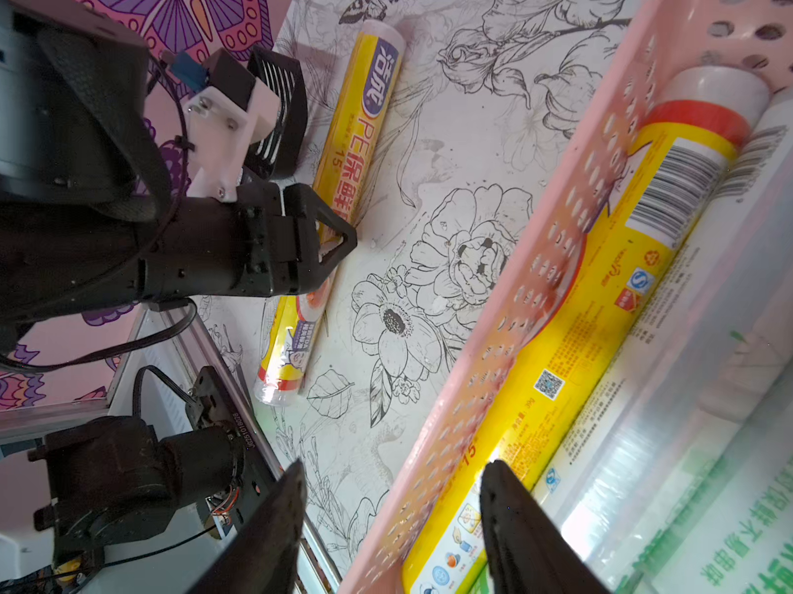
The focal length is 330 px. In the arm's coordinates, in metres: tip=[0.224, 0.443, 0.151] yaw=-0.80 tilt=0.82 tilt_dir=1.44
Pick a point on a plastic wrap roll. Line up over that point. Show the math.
Plastic wrap roll: pixel (785, 231)
Going straight down, the gripper lands at: (500, 421)
Error right in the image ≈ 0.108 m
Error up in the image ≈ 0.075 m
Image right, in the arm's axes = (cos(yaw), sin(yaw)) = (cos(-0.80), sin(-0.80)) = (0.697, -0.717)
Image up, in the arm's axes = (-sin(yaw), cos(yaw)) = (0.717, 0.697)
Move = error right · image right + error up · image up = 0.108 · (0.697, -0.717) + 0.075 · (0.717, 0.697) = (0.129, -0.025) m
Goal = tip + move = (0.224, 0.443) + (0.129, -0.025) = (0.353, 0.418) m
Distance to move = √(0.129² + (-0.025)²) = 0.131 m
Lined up to begin with (within 0.02 m)? 0.131 ≥ 0.02, so no
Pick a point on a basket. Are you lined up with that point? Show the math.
Basket: pixel (775, 52)
Going straight down, the gripper lands at: (500, 421)
Error right in the image ≈ 0.113 m
Error up in the image ≈ 0.141 m
Image right, in the arm's axes = (cos(yaw), sin(yaw)) = (cos(-0.80), sin(-0.80)) = (0.697, -0.717)
Image up, in the arm's axes = (-sin(yaw), cos(yaw)) = (0.717, 0.697)
Move = error right · image right + error up · image up = 0.113 · (0.697, -0.717) + 0.141 · (0.717, 0.697) = (0.180, 0.017) m
Goal = tip + move = (0.224, 0.443) + (0.180, 0.017) = (0.404, 0.460) m
Distance to move = √(0.180² + 0.017²) = 0.181 m
Lined up (within 0.02 m)? 0.181 ≥ 0.02, so no
